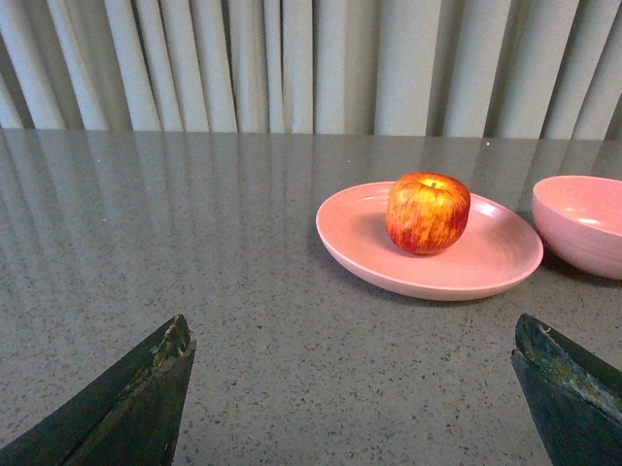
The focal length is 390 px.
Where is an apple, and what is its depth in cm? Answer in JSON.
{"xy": [429, 204], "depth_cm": 30.6}
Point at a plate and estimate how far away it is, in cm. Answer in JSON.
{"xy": [498, 251], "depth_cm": 34.9}
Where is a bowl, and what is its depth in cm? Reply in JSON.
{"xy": [577, 209], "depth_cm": 38.8}
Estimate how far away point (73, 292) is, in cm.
29.7
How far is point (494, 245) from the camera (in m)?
0.360
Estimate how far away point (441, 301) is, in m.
0.292
